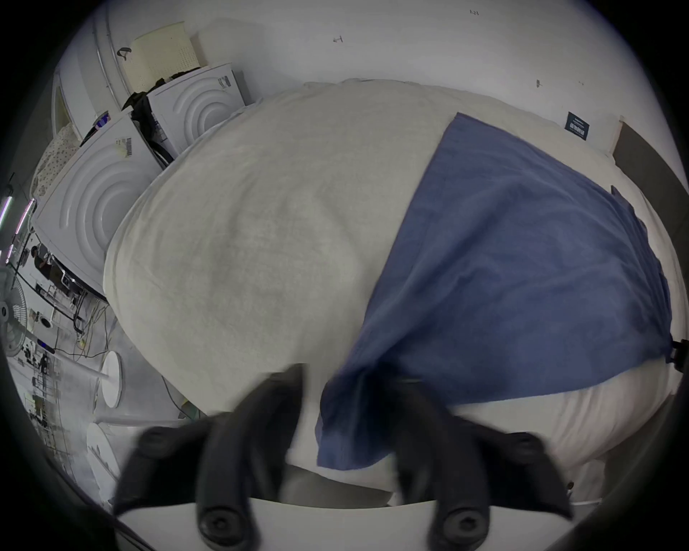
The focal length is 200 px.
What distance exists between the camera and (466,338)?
0.371 ft

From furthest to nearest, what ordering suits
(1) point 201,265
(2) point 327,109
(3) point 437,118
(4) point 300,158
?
1. (2) point 327,109
2. (3) point 437,118
3. (4) point 300,158
4. (1) point 201,265

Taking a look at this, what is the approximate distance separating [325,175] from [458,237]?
15.7 cm

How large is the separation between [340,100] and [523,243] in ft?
1.784

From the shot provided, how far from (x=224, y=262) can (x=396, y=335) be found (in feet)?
0.549

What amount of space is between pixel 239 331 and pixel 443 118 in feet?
1.487

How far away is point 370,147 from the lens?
0.235 metres

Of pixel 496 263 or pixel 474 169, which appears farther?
pixel 474 169

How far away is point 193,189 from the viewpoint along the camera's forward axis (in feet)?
0.898

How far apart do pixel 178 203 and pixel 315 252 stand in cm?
30.1

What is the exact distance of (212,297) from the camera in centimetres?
15.9

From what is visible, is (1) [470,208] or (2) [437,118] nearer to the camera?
(1) [470,208]

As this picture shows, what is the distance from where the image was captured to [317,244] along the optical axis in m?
0.165

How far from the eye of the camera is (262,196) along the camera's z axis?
21.4 centimetres

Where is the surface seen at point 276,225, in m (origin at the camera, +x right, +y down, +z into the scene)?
(-0.065, -0.049, 0.185)

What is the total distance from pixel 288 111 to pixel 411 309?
0.587 metres

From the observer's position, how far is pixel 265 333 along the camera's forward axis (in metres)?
0.136

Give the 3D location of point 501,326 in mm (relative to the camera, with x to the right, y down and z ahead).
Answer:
(107, 34, 110)

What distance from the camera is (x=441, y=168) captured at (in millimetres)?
196

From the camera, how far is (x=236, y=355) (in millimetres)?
131

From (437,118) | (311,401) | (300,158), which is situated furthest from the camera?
(437,118)

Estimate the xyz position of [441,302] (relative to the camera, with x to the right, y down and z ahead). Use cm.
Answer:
(6.4, 1.7, 12.5)
